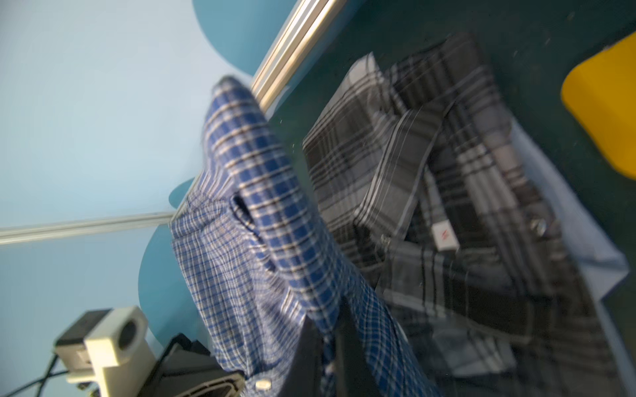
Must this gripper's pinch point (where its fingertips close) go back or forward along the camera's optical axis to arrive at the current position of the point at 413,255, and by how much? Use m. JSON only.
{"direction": "forward", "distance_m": 0.102}

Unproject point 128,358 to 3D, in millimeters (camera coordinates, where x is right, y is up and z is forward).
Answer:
(-152, -125, 180)

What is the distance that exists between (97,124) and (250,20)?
1.027ft

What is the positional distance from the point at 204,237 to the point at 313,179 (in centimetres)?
16.4

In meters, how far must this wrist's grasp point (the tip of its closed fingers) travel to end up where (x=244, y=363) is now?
0.134

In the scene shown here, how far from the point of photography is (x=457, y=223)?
0.596 feet

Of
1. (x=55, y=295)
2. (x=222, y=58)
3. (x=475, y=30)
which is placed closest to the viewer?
(x=475, y=30)

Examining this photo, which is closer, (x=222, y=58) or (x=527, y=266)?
(x=527, y=266)

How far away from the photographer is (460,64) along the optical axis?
0.174 m

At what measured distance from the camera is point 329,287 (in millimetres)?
81

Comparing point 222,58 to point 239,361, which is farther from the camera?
point 222,58

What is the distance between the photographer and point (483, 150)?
0.536 ft

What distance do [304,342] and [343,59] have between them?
32.7cm

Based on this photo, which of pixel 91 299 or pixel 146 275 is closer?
pixel 91 299

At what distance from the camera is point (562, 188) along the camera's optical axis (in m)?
0.148

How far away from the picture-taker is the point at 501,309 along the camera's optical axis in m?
0.158

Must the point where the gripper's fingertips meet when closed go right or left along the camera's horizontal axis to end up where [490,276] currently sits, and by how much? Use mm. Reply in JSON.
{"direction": "right", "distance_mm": 129}

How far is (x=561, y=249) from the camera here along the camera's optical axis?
0.464 feet

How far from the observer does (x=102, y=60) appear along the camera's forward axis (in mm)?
278

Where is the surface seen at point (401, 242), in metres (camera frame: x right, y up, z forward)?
(0.079, -0.043, 0.204)

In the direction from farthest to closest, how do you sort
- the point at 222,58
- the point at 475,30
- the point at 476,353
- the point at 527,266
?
the point at 222,58 > the point at 475,30 > the point at 476,353 > the point at 527,266

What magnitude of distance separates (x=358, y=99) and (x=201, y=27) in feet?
0.697

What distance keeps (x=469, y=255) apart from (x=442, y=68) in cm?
14.4

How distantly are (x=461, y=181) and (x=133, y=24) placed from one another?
37.2 cm

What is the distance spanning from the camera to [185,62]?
31.0 centimetres

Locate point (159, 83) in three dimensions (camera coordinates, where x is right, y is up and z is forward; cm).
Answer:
(-23.3, 15.1, 33.1)

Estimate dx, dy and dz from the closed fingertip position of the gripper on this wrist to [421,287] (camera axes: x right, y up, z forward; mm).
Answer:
(93, -28, 102)
